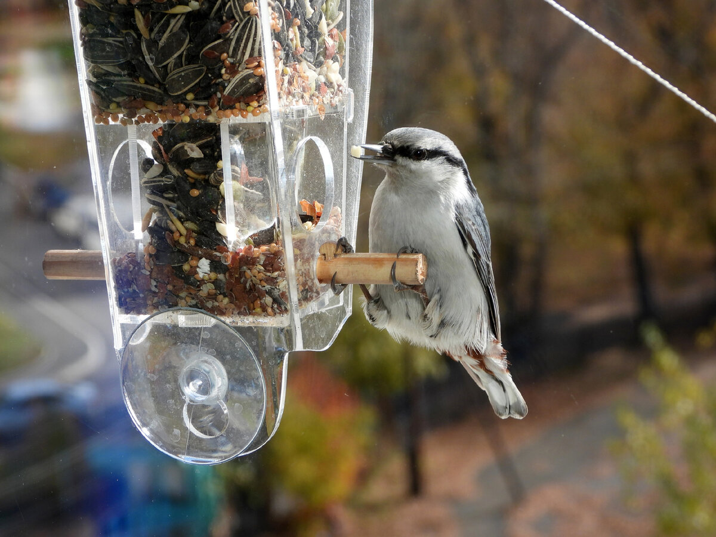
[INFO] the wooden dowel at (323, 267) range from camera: 15.4 inches
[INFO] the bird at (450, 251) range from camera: 16.6 inches
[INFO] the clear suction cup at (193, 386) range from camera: 14.6 inches
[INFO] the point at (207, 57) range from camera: 14.0 inches
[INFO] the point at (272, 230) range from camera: 14.8 inches
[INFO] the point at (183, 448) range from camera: 14.7 inches
